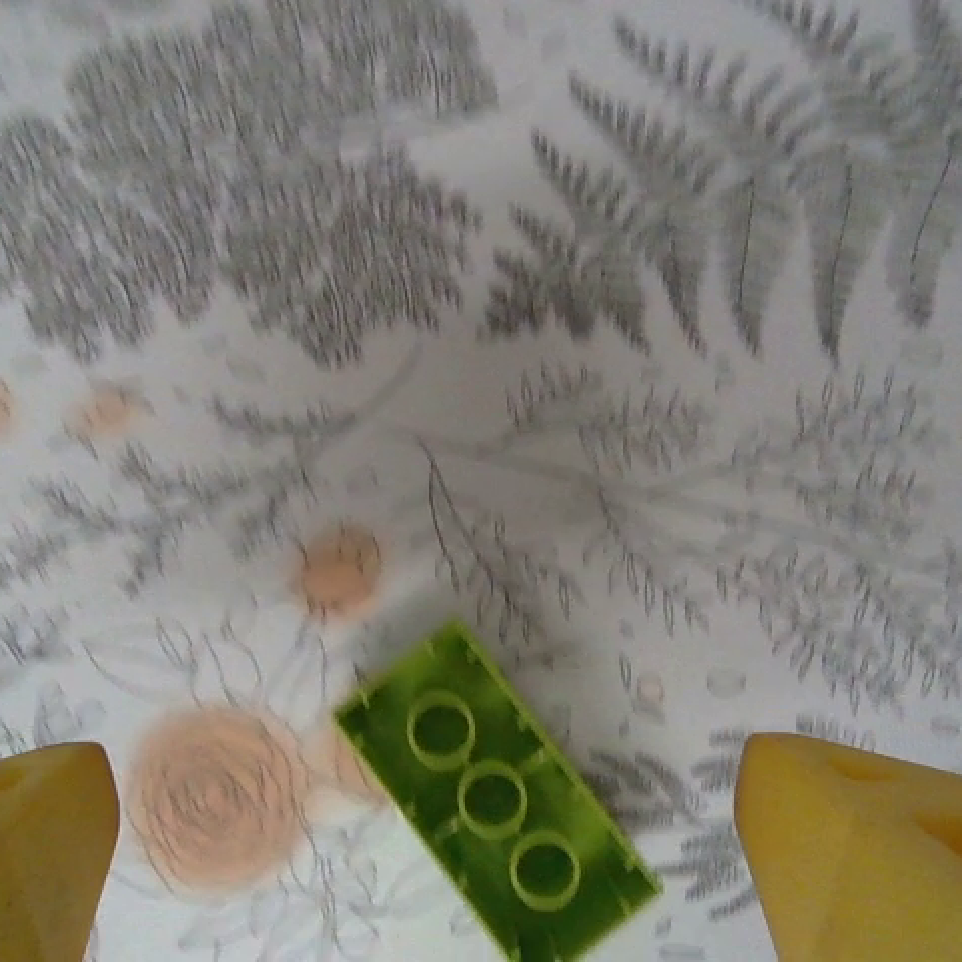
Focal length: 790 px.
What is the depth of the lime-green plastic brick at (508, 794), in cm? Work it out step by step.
True span ≈ 3.1 cm
Edge pixels: (431, 852), (562, 754)
Span in pixels = √((562 − 431)² + (852 − 754)²) = 164 px
Depth = focal length × true span ÷ span in pixels = 790 × 3.1 ÷ 164 = 14.9 cm
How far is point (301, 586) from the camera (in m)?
0.177
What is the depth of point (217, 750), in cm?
17.2
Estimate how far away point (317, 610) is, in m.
0.176
